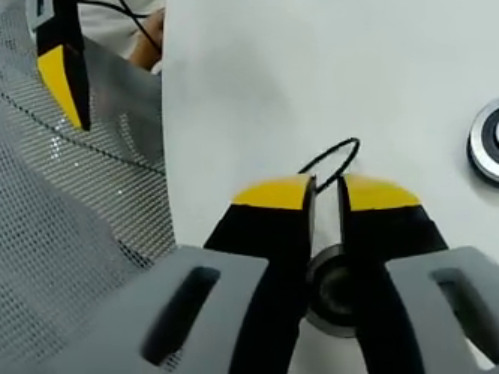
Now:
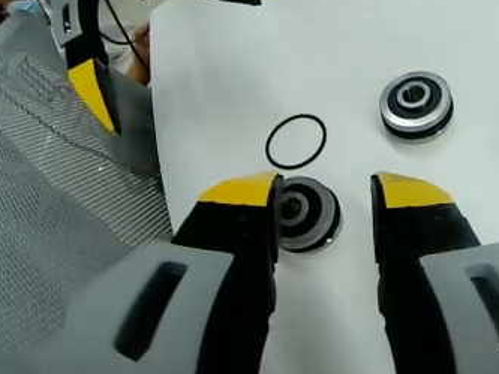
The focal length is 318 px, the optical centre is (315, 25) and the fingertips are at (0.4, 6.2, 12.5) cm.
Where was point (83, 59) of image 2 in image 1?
[52, 45]
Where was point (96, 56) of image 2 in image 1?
[68, 41]
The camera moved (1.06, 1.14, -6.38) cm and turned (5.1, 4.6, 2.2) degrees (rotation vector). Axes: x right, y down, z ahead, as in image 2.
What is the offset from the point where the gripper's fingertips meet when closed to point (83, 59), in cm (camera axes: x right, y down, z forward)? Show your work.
Match in image 1: (52, 45)
Lens distortion: too large to triangulate
Depth: about 15.7 cm
Right of the camera: about -14.4 cm
Down from the camera: about 2.0 cm
From the fingertips = (right, down, depth) - fingertips = (-14.4, 2.0, 15.7) - (0.4, 6.2, 12.5) = (-14.8, -4.2, 3.2) cm
Between the fingers? no
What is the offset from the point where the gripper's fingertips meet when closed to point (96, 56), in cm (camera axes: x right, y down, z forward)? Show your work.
Match in image 1: (68, 41)
Lens distortion: too large to triangulate
Depth: about 16.1 cm
Right of the camera: about -13.5 cm
Down from the camera: about 1.9 cm
From the fingertips = (right, down, depth) - fingertips = (-13.5, 1.9, 16.1) - (0.4, 6.2, 12.5) = (-13.9, -4.3, 3.6) cm
Between the fingers? no
